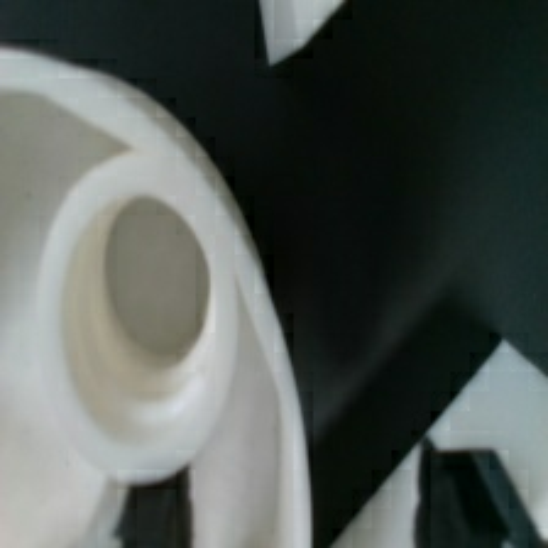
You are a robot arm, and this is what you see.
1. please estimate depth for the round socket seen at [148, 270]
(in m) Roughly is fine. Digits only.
0.09
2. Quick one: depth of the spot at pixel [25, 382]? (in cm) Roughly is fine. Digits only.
9
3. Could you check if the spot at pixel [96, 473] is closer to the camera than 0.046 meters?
No
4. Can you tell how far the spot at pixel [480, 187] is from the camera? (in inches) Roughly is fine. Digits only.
4
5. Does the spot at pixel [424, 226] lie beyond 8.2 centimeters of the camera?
Yes
